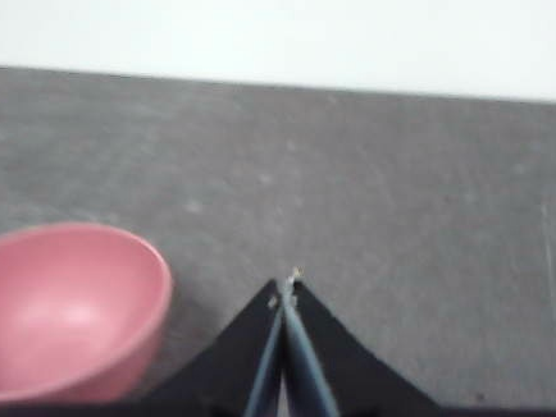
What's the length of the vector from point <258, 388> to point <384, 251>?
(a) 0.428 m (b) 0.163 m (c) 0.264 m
a
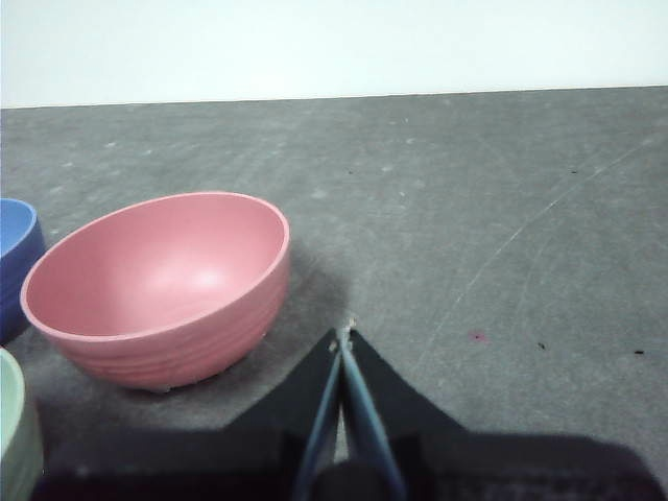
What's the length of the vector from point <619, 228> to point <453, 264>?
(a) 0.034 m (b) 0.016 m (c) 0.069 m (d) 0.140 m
d
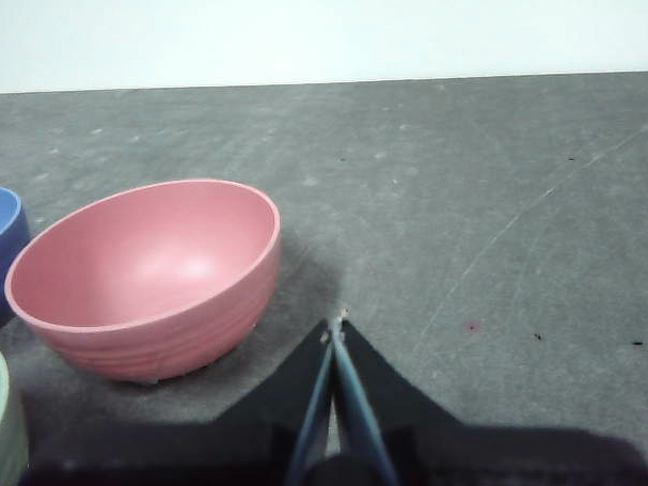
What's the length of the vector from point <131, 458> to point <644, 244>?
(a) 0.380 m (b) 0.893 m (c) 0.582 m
a
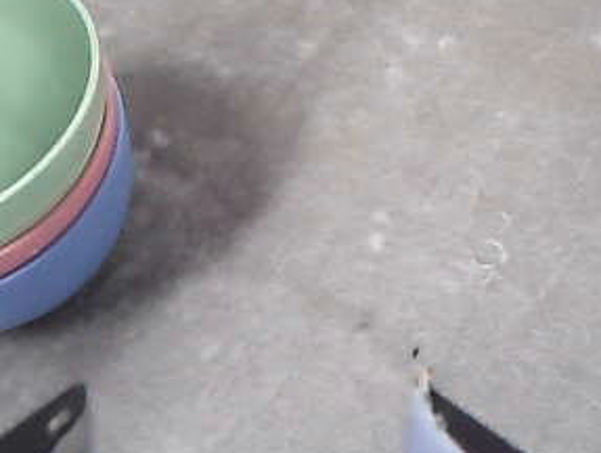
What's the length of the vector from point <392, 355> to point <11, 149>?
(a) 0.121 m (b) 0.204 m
b
